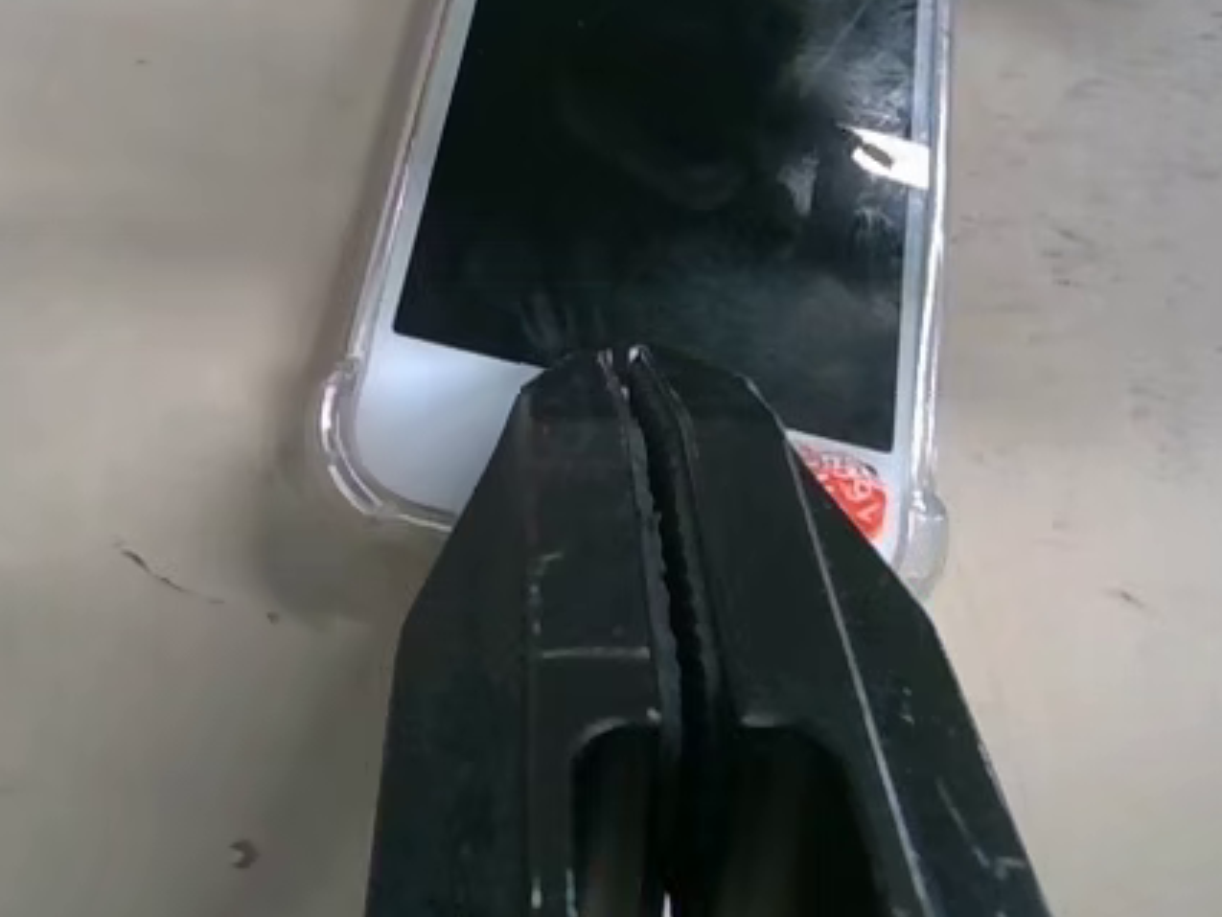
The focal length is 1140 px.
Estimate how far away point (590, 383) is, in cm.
8.9
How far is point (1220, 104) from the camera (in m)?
0.14
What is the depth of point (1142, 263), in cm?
12.9
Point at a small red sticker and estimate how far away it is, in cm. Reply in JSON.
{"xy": [861, 478], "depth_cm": 10.4}
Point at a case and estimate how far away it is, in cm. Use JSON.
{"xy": [927, 521], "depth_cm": 11.0}
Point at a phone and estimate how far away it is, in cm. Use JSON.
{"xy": [677, 133], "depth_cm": 11.3}
